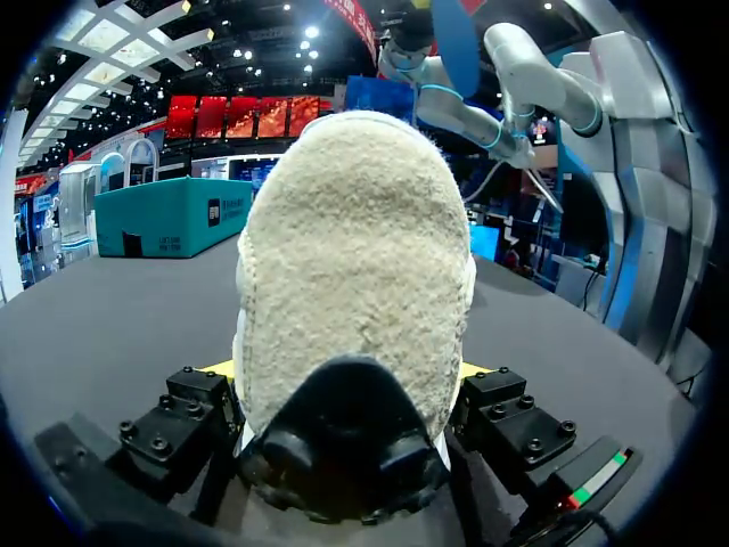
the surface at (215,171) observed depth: 4.71 meters
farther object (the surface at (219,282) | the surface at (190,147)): the surface at (190,147)
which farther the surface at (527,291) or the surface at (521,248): the surface at (521,248)
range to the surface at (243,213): 0.59 meters
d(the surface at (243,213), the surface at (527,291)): 0.67 meters
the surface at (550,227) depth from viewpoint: 2.22 meters
